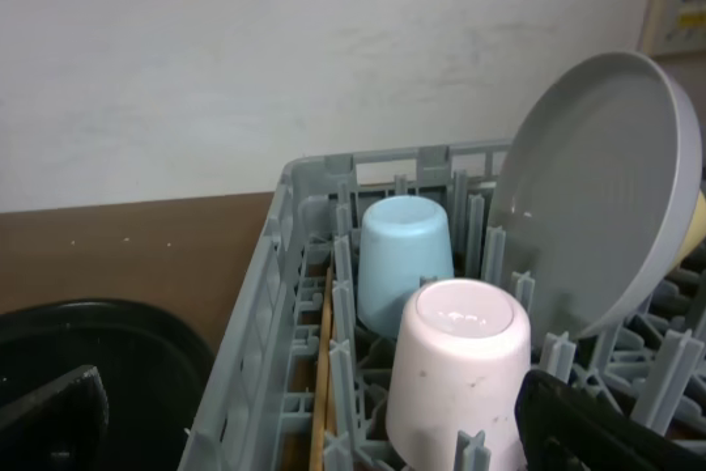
Need depth of the pale round plate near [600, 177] from the camera.

25.3 cm.

How far should the hand move laterally to line up with the pale round plate?

Right 17.7 cm.

